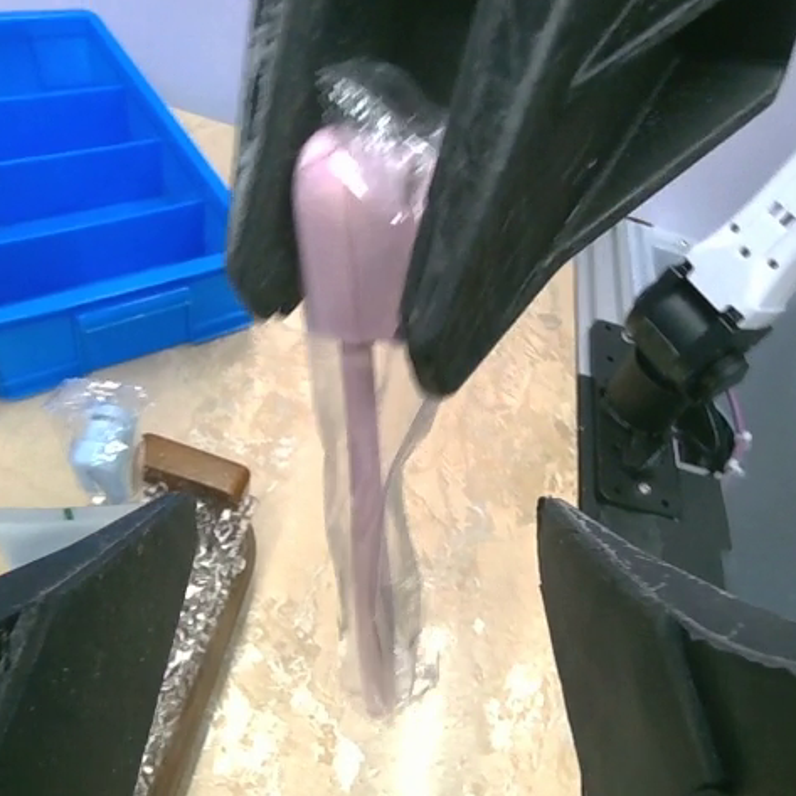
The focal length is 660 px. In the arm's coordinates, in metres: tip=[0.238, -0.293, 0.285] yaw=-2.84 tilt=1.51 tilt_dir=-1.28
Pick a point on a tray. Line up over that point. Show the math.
Tray: at (196, 475)
Spot straight below the gripper: (363, 512)
Gap right in the picture ≈ -0.061 m
Gap up in the picture ≈ 0.103 m
Picture right, in the arm's axes = (cos(yaw), sin(yaw)) = (cos(-2.84), sin(-2.84)) = (-0.955, -0.297)
Picture up, in the arm's axes = (-sin(yaw), cos(yaw)) = (0.297, -0.955)
Move = gap right × picture right + gap up × picture up = -0.061 × (-0.955, -0.297) + 0.103 × (0.297, -0.955) = (0.089, -0.080) m
Target = tip + move = (0.238, -0.293) + (0.089, -0.080) = (0.327, -0.373) m
Distance to move = √(0.089² + (-0.080)²) = 0.120 m
Lined up already (within 0.02 m)? 0.120 ≥ 0.02, so no
